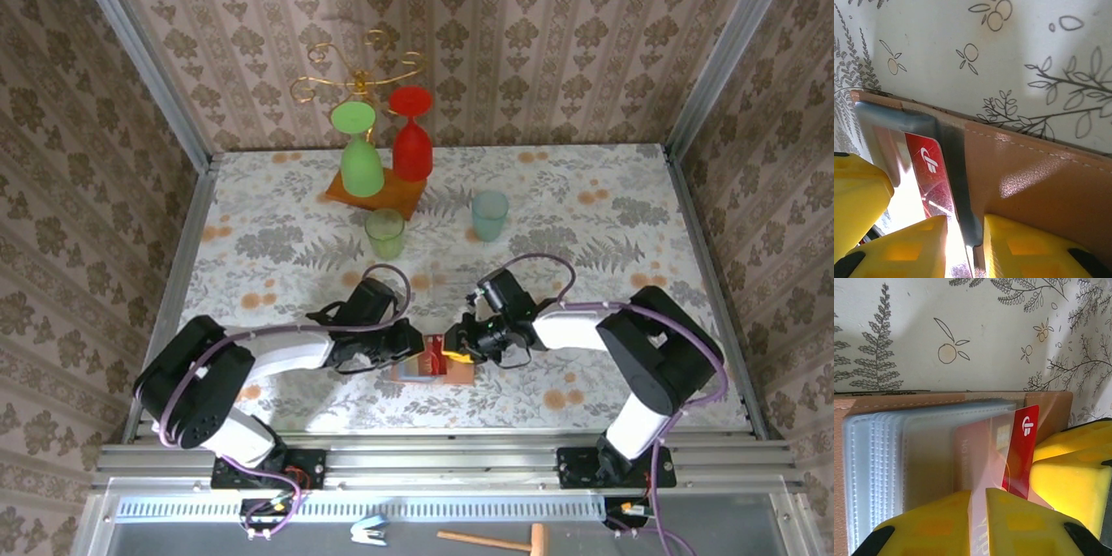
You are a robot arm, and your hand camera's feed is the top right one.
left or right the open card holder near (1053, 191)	Right
